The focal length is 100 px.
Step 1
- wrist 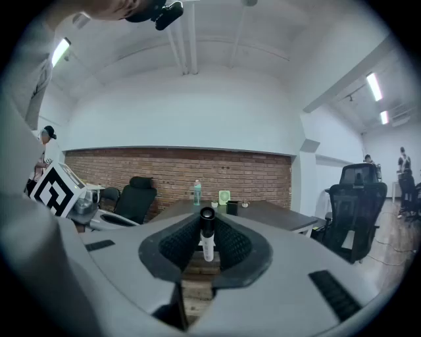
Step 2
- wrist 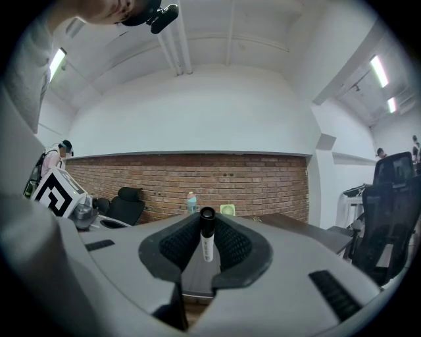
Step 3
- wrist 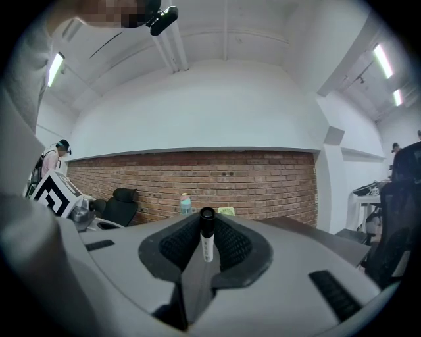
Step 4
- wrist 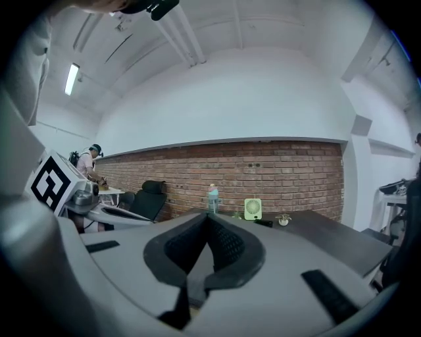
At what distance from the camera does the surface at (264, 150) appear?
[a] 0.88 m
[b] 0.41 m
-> a
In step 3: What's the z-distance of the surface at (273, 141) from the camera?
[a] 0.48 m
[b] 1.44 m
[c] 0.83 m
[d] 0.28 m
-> c
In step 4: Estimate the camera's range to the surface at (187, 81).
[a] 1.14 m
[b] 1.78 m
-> a
